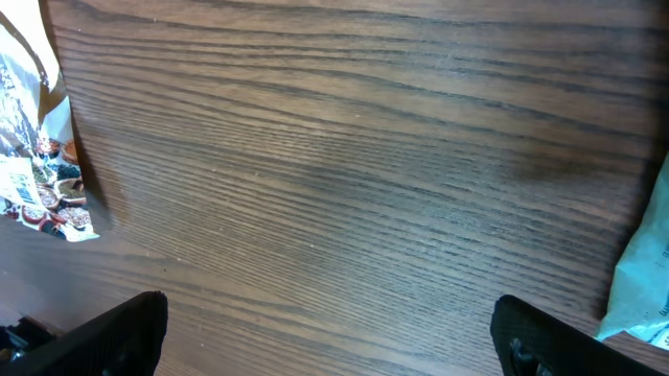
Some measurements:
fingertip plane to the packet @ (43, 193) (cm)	12.0
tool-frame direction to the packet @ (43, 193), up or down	down
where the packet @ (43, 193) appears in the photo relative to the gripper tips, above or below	above
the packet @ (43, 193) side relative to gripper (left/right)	left
